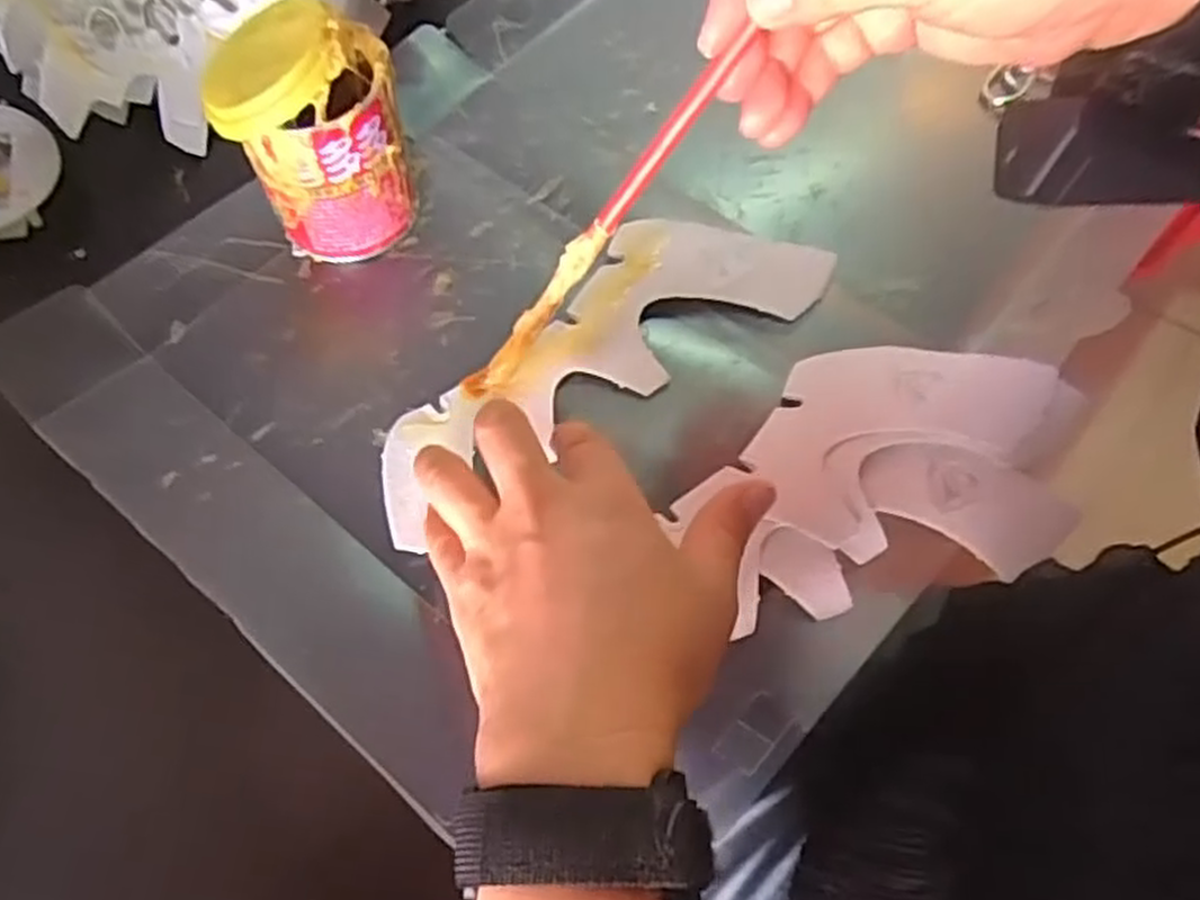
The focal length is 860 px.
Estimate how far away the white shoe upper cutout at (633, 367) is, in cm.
35.9
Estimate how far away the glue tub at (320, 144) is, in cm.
36.4
